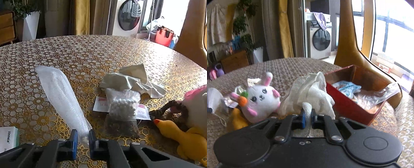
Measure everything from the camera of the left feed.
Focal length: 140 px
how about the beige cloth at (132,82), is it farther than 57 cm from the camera nope
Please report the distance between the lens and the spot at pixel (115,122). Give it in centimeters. ~19.8 cm
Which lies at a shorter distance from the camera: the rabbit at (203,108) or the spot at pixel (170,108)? the rabbit at (203,108)
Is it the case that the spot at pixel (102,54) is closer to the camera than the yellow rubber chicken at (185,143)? nope
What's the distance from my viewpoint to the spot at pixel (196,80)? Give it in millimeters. ~398 mm
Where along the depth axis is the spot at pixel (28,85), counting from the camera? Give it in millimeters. ~251 mm
